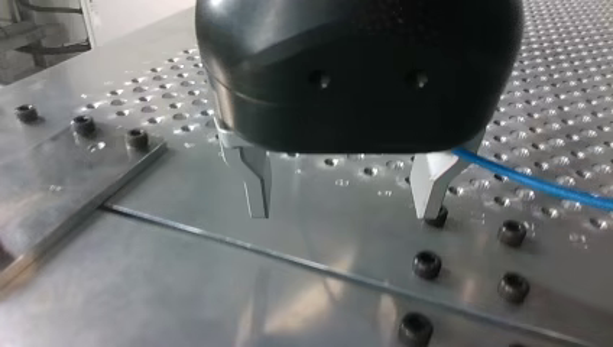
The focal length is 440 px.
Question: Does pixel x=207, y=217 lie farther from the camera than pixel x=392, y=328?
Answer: Yes.

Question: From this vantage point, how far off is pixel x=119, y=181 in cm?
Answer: About 18.7 centimetres from the camera.

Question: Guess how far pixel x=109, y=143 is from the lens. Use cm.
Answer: Its depth is about 20.8 centimetres.

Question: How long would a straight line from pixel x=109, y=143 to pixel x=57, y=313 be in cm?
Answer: That's roughly 9.5 centimetres.

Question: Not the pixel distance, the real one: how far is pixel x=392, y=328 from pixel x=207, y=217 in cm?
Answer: I get 8.4 centimetres.

